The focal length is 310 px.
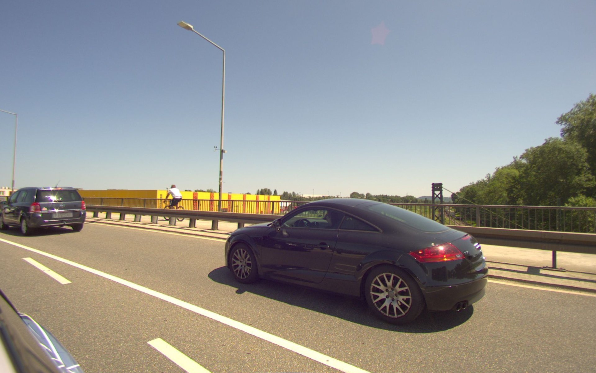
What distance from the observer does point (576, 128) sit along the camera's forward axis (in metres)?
70.9

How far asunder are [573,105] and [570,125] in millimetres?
8835

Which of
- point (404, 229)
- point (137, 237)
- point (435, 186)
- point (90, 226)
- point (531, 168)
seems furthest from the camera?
point (531, 168)

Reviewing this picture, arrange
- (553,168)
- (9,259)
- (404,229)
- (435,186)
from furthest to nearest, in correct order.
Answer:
(553,168) → (435,186) → (9,259) → (404,229)

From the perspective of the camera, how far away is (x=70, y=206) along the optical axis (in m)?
10.3

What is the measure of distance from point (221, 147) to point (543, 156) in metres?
83.1

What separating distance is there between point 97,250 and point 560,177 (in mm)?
84599

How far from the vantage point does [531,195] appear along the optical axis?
7293cm

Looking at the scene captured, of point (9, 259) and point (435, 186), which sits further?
point (435, 186)

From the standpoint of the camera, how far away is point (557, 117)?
73022mm

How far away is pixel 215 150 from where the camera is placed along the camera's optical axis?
51.6 feet

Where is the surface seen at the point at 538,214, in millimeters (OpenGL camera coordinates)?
(61426, -6980, -77603)

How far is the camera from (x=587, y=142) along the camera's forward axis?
65450mm

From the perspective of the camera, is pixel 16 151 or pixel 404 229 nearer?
pixel 404 229

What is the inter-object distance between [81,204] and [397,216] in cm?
1098

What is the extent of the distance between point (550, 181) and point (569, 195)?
5.57 m

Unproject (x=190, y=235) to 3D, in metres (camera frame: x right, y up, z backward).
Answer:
(-3.43, -1.62, -10.33)

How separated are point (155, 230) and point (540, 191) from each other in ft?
274

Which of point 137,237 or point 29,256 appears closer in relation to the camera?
point 29,256

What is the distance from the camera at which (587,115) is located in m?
73.0

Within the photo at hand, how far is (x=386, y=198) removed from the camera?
451 cm

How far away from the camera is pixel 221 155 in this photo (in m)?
15.4

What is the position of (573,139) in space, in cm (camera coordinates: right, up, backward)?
(6604, 1053, -7296)
